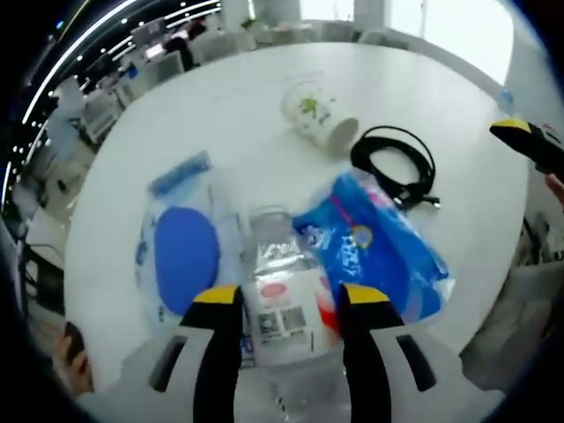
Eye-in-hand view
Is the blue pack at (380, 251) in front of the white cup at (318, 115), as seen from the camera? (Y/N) Y
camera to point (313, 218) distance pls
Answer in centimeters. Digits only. 15.3
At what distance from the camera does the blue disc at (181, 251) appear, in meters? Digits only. 0.148
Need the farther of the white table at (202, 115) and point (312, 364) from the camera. white table at (202, 115)
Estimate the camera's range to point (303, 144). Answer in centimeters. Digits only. 22.7
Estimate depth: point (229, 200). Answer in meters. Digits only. 0.183
